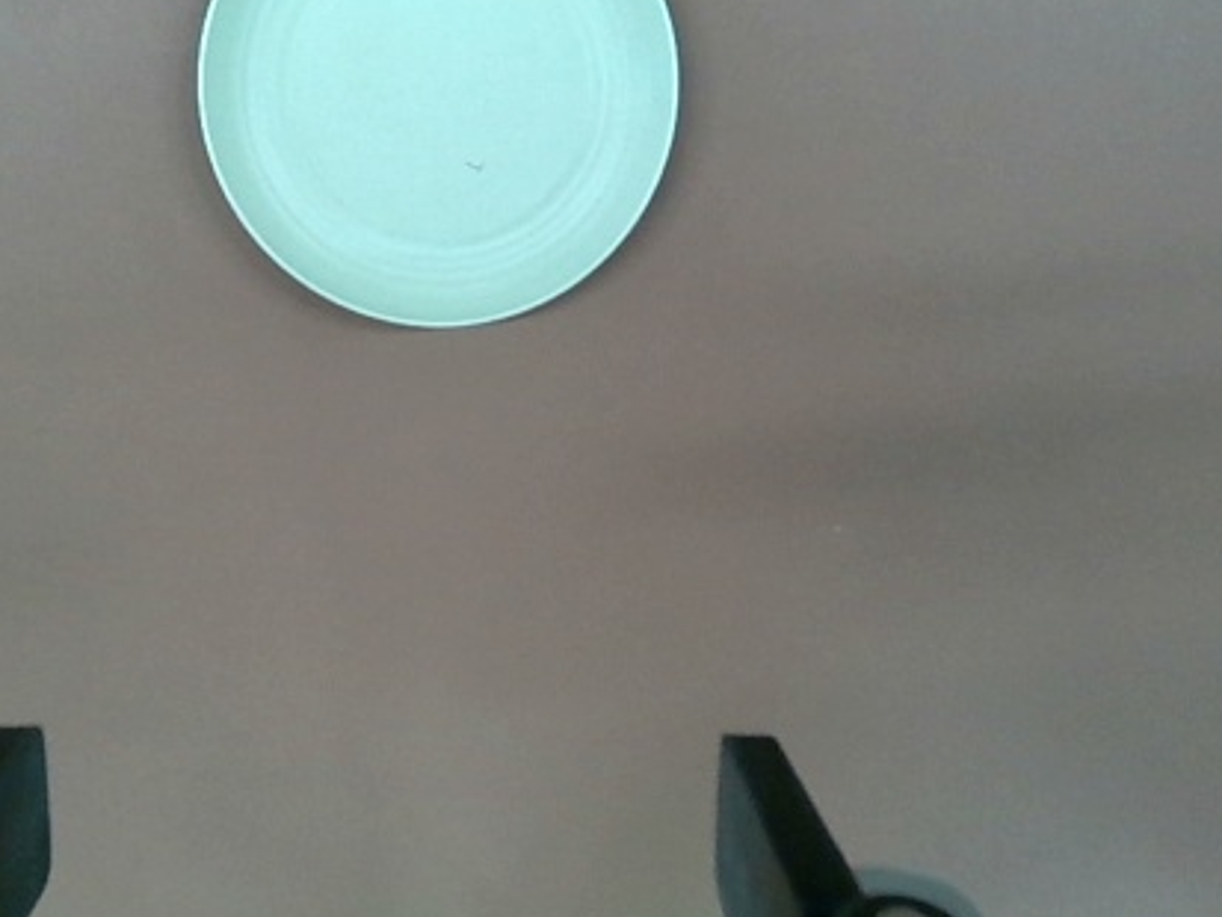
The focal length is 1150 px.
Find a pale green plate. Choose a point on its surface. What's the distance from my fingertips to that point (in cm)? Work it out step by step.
Where the fingertips would meet: pixel (393, 761), depth ≈ 16.4 cm
Pale green plate: pixel (439, 57), depth ≈ 55.3 cm
Ahead = object depth - fingertip depth = 55.3 - 16.4 = 38.9 cm
Right of the fingertips ≈ -0.4 cm
Down from the fingertips ≈ -19.8 cm
Total distance = sqrt(ahead^2 + right^2 + down^2) = sqrt(38.9^2 + (-0.4)^2 + (-19.8)^2) = 43.7 cm
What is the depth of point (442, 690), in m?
0.64
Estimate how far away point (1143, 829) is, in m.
0.66
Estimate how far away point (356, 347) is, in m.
0.59
